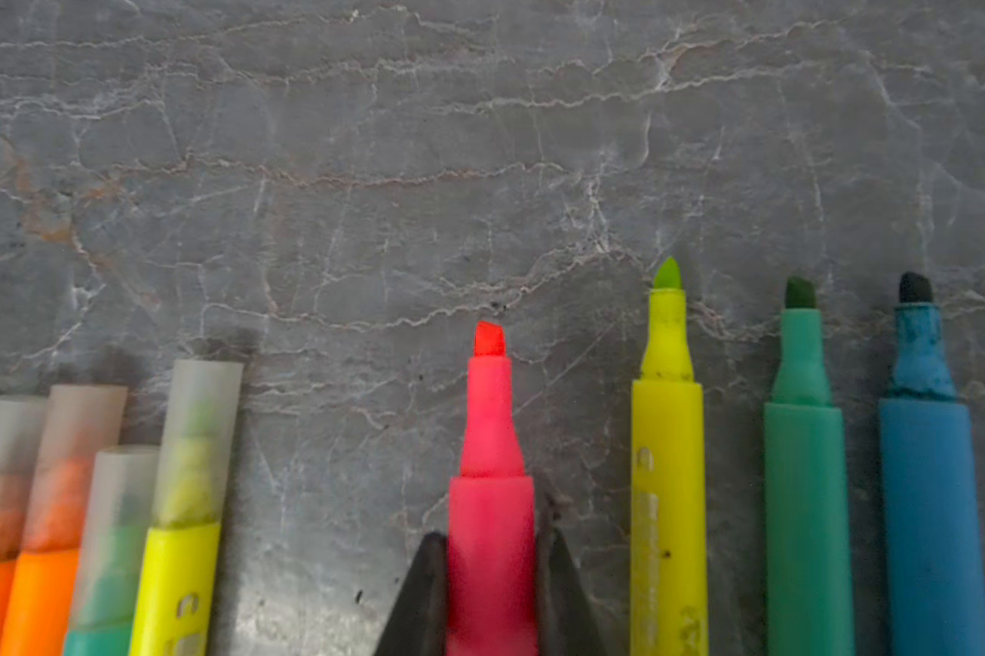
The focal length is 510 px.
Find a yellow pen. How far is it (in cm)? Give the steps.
Pixel: (670, 489)
Opposite edges: (632, 501), (705, 500)
Span in pixels = sqrt((705 - 632)^2 + (501 - 500)^2) = 73 px
Physical span: about 1.5 cm
Depth = focal length * physical span / span in pixels = 510 * 1.5 / 73 = 10.5 cm
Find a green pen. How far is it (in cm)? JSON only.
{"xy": [805, 483], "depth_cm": 10.4}
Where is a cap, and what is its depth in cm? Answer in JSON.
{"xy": [192, 480], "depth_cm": 11.8}
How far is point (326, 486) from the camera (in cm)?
12.5
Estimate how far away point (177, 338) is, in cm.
13.6
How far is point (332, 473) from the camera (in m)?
0.126
